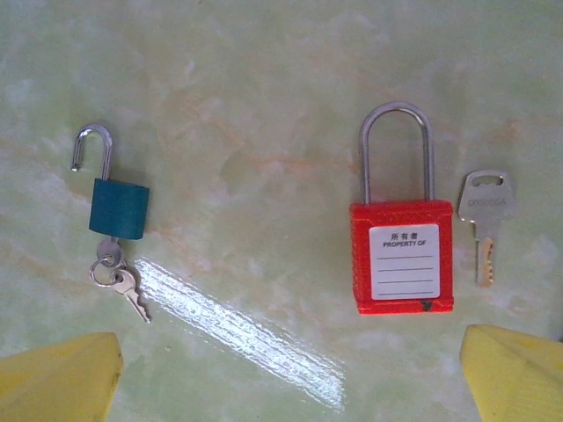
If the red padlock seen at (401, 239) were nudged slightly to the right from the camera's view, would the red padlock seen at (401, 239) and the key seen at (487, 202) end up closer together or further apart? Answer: Closer together.
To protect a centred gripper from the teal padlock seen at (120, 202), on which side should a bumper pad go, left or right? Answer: Left.
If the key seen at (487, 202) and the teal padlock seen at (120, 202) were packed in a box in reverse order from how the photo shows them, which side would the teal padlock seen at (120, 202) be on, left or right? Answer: Right.
